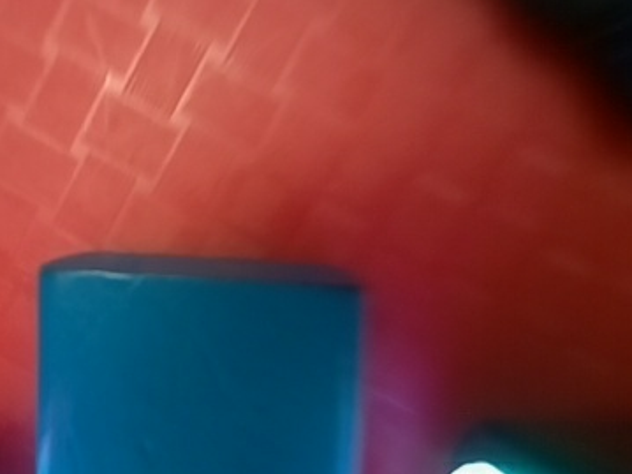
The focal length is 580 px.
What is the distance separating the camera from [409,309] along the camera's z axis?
8.5cm

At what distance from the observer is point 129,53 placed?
0.08 meters

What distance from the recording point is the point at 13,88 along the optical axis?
0.243 ft

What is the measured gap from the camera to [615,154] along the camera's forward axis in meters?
0.09

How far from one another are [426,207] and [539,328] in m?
0.02

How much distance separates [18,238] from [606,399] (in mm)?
88

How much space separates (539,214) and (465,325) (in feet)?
0.06

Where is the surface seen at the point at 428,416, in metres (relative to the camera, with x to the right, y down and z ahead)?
(0.016, 0.026, 0.086)

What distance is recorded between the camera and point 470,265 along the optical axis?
8.6 cm

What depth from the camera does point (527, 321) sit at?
3.46 inches

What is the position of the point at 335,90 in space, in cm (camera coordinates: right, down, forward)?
(0.3, -2.0, 8.2)

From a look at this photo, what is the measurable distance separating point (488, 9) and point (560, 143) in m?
0.02

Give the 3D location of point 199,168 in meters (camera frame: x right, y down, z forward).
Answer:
(-0.016, -0.010, 0.079)

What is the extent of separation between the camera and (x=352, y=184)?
0.08 meters

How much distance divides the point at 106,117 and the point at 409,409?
59 millimetres

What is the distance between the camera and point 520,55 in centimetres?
8.6

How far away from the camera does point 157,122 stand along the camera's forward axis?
0.08 meters
